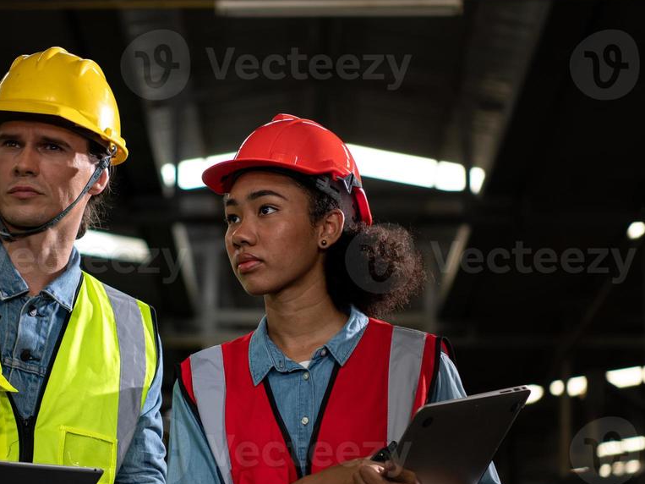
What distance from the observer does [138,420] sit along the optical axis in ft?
9.70

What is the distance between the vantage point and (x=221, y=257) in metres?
17.0

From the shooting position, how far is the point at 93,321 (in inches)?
117

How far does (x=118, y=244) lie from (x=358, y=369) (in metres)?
12.4

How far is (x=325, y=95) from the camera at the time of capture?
1340 cm

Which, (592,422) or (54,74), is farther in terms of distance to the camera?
(592,422)

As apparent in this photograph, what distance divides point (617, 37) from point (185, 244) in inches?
250

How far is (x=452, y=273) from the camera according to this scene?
16103mm

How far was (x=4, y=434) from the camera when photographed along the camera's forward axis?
2.70 m

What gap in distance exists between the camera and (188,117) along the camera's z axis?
13794mm

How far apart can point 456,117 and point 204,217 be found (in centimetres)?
294

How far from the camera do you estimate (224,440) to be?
8.95ft

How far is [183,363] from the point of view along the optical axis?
2.88m

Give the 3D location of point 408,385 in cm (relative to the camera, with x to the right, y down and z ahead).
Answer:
(18, 29, 275)

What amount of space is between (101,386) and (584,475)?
27.8 feet

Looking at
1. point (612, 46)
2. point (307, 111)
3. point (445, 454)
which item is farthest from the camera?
point (307, 111)

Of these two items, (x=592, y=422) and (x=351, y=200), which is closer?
(x=351, y=200)

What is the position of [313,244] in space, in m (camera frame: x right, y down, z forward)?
(-0.02, 0.01, 2.91)

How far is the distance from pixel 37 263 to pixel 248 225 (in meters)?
0.49

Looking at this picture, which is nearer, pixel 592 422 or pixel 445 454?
pixel 445 454

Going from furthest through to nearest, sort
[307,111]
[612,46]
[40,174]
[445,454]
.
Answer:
[307,111] → [612,46] → [40,174] → [445,454]

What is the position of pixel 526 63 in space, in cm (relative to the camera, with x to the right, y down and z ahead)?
(158, -139, 1067)

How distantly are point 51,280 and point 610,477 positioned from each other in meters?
8.54
